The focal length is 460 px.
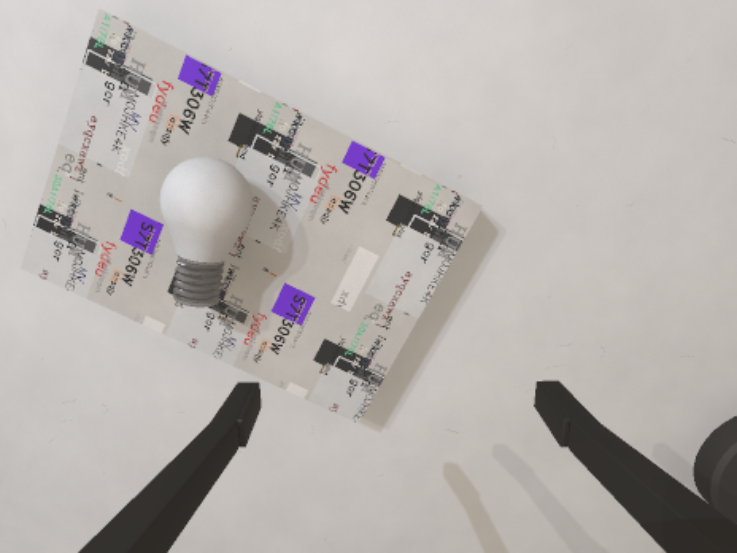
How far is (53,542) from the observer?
362 millimetres

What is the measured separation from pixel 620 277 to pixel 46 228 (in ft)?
1.179

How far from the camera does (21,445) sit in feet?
1.108

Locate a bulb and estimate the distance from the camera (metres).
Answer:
[204,224], 0.222 metres

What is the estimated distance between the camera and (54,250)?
0.892ft

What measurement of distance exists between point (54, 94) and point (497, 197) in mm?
280

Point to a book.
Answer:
[304, 243]

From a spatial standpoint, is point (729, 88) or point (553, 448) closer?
point (729, 88)

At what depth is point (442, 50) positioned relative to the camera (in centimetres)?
26.7

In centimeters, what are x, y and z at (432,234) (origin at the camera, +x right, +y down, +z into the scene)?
(3.7, -2.5, 27.0)

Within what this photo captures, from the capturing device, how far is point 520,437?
1.099 feet

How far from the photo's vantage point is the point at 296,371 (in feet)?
0.962

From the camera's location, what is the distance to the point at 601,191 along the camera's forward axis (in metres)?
0.289

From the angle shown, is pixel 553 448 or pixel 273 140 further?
pixel 553 448

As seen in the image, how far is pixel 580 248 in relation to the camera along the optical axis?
0.298 m

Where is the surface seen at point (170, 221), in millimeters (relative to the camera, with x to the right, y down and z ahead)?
(-99, -27, 226)

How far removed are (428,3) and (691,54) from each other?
6.02 inches

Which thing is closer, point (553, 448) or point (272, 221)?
point (272, 221)

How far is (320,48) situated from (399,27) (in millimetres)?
47
